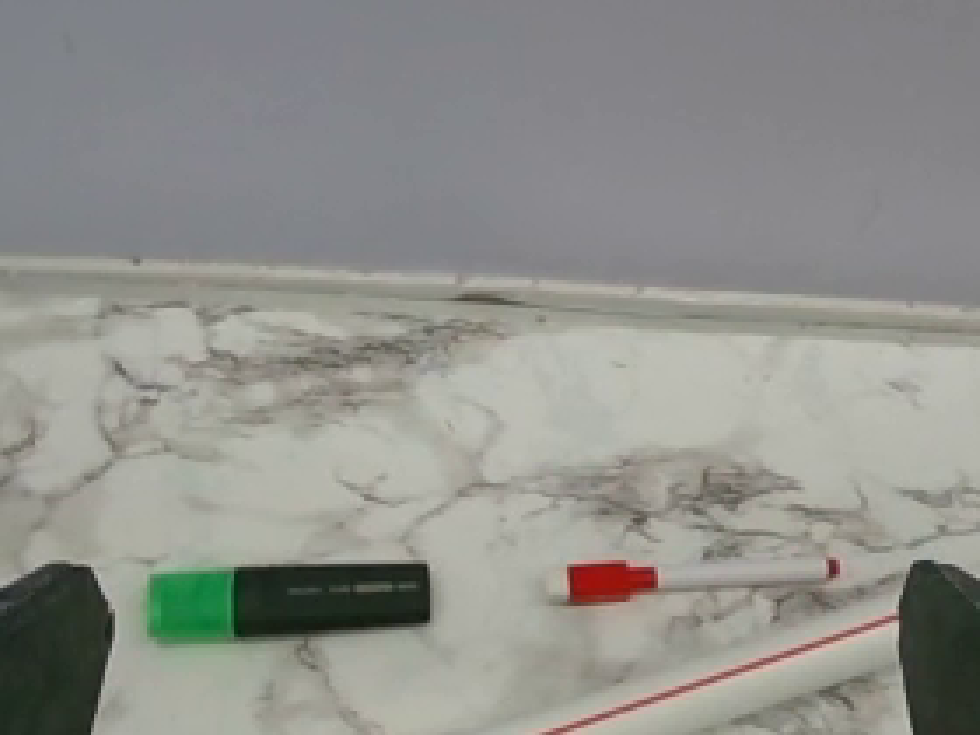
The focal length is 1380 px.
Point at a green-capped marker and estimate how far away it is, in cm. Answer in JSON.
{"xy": [292, 600], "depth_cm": 50.9}
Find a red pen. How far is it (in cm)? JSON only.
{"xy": [694, 579], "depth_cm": 52.8}
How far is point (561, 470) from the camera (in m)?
0.55
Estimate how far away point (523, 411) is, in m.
0.57
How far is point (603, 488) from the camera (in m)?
0.55
